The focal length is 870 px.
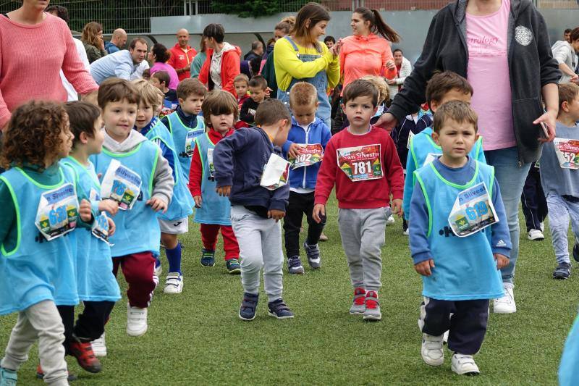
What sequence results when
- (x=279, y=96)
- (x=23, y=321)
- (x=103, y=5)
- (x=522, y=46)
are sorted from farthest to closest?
(x=103, y=5) → (x=279, y=96) → (x=522, y=46) → (x=23, y=321)

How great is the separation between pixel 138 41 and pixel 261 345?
8599 mm

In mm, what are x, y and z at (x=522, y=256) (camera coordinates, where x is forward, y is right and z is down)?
(8266, 2209, 605)

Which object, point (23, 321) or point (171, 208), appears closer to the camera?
point (23, 321)

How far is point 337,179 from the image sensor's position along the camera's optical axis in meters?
6.02

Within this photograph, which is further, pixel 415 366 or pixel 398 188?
pixel 398 188

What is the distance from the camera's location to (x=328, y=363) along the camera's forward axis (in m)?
4.85

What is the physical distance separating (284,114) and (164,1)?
24031mm

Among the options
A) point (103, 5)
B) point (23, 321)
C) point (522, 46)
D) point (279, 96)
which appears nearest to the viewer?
point (23, 321)

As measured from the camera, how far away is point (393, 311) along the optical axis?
612 centimetres

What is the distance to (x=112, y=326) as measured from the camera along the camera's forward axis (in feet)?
18.9

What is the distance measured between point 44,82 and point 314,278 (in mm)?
2793

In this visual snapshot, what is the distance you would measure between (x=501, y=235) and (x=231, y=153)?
6.60 feet

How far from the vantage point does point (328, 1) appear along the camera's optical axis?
27391mm

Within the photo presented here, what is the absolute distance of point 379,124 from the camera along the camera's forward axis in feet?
19.2

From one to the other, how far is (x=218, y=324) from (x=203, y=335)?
0.31 m

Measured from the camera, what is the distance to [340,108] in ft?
45.0

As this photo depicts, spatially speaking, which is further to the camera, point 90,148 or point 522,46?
point 522,46

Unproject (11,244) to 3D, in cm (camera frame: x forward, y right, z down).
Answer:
(405, -129, 24)

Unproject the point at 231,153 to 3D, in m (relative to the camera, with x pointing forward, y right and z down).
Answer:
(5.89, -0.39, -0.27)

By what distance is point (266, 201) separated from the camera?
231 inches

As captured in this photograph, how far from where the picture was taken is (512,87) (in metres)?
5.44

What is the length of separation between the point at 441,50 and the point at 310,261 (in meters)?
2.83
